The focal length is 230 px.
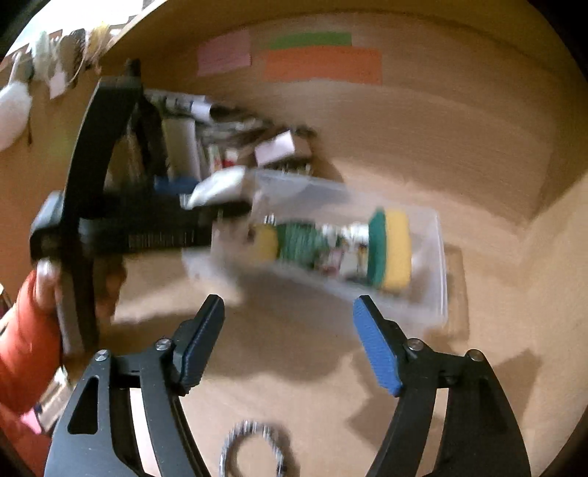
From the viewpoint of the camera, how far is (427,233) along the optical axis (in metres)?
0.242

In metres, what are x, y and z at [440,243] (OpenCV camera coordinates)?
(0.141, -0.003, 0.182)

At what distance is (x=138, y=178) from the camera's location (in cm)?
29.2

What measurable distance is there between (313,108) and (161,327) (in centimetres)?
38.6

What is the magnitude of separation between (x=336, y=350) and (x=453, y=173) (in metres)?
0.317

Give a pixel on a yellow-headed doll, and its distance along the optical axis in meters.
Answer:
[290, 242], 0.206 meters

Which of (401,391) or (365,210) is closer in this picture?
(401,391)

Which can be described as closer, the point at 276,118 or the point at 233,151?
the point at 233,151

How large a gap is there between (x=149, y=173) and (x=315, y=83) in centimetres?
30.7

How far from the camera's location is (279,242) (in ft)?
0.688

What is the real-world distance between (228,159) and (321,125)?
6.55 inches

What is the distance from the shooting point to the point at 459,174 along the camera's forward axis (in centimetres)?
27.5

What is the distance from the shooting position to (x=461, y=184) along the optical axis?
281 mm

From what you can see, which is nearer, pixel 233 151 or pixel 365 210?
pixel 365 210

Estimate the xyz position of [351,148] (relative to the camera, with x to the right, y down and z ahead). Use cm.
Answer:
(10.2, -16.5, 34.8)

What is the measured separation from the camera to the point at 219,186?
0.195 meters

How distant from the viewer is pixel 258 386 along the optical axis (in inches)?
6.28

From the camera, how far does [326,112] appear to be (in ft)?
1.077
